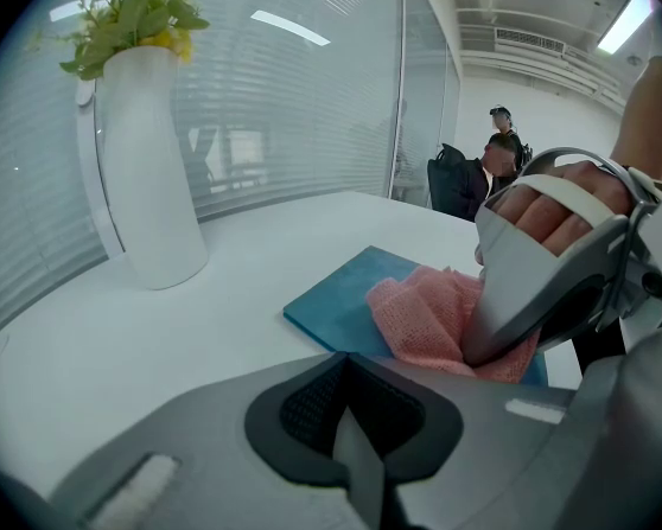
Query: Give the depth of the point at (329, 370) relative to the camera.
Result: 8.3 cm
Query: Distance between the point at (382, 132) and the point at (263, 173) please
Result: 62.9 cm
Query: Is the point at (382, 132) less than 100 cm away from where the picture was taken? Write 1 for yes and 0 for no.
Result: 1
